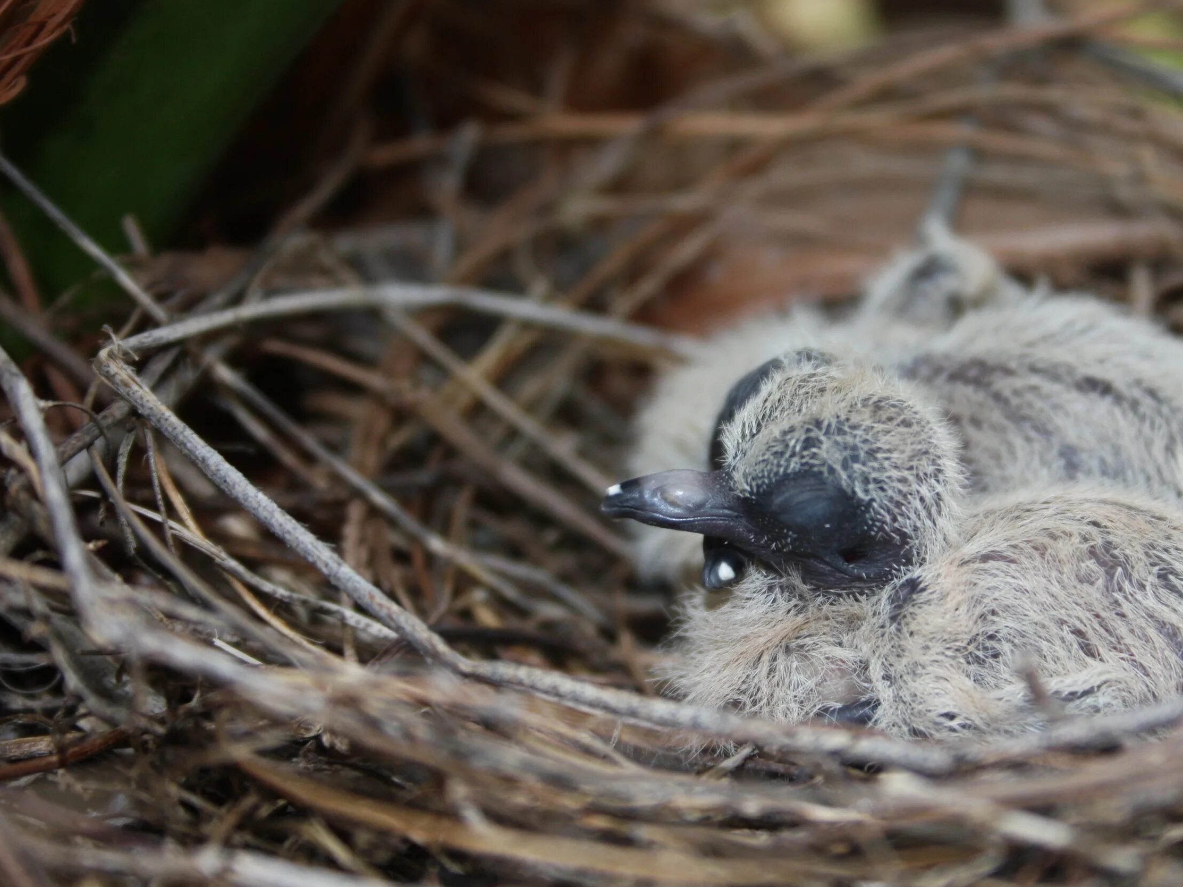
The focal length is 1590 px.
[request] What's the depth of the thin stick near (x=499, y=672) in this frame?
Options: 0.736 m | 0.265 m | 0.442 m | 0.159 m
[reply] 0.159 m
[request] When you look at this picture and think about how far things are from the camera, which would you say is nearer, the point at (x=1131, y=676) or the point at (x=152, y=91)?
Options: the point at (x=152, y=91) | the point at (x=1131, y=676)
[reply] the point at (x=1131, y=676)
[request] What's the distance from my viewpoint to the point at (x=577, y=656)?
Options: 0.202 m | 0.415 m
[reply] 0.202 m
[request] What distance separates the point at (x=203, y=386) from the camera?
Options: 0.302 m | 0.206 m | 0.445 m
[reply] 0.206 m
